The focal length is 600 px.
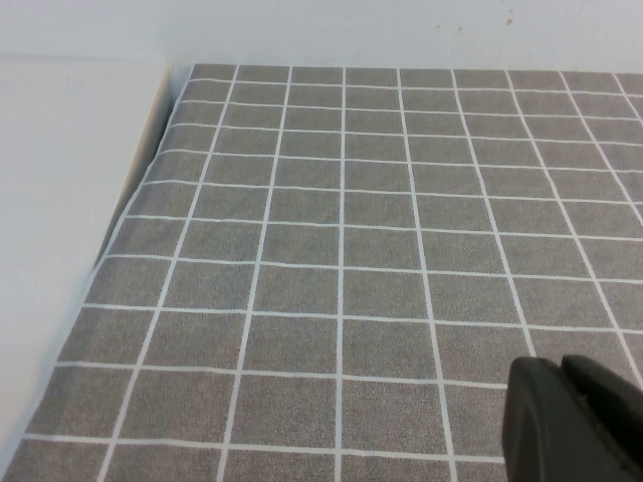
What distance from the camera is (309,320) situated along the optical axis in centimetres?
34.0

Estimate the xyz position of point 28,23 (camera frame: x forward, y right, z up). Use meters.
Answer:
(0.584, -0.276, 0.216)

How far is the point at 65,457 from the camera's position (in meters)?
0.271

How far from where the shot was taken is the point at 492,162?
47.2 centimetres

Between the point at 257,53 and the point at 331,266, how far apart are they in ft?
0.951

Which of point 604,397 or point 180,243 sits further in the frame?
point 180,243

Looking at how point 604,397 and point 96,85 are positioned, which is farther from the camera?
point 96,85

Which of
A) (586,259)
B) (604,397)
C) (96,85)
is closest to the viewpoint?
(604,397)

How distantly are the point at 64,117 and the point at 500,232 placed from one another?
0.366 meters

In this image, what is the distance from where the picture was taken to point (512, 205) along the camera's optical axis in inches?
16.90

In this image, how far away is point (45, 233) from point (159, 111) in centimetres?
19.3

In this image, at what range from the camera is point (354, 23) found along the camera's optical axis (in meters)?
0.555

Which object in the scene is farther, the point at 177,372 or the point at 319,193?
the point at 319,193

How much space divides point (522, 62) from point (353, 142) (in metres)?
0.204

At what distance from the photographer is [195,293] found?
1.165 feet

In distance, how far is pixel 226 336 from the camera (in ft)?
1.080

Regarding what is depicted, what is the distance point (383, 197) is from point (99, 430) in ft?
0.800

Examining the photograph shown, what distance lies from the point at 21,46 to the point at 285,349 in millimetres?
463

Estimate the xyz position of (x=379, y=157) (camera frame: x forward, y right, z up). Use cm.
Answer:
(47.5, 4.8, 7.2)

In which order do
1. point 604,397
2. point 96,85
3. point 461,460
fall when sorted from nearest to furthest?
point 604,397 → point 461,460 → point 96,85

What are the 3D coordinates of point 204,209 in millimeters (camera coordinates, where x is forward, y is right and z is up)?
(419, -78, 28)

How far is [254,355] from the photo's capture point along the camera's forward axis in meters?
0.319

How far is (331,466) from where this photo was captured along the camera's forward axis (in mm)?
269
